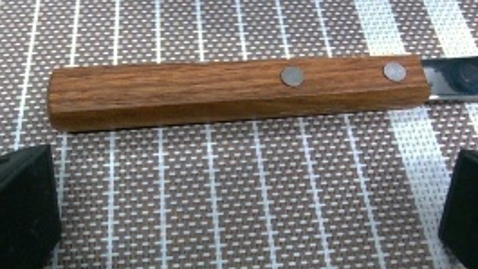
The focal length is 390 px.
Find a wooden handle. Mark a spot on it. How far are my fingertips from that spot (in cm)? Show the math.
Where the fingertips would meet: at (248, 170), depth ~ 11.2 cm
Wooden handle: at (147, 94), depth ~ 9.6 cm
Ahead = object depth - fingertip depth = 9.6 - 11.2 = -1.6 cm
Right of the fingertips ~ -2.6 cm
Down from the fingertips ~ -2.0 cm
Distance = sqrt(ahead**2 + right**2 + down**2) = sqrt((-1.6)**2 + (-2.6)**2 + (-2.0)**2) = 3.6 cm
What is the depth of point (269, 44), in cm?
11.7
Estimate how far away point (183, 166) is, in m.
0.100
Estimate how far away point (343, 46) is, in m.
0.117
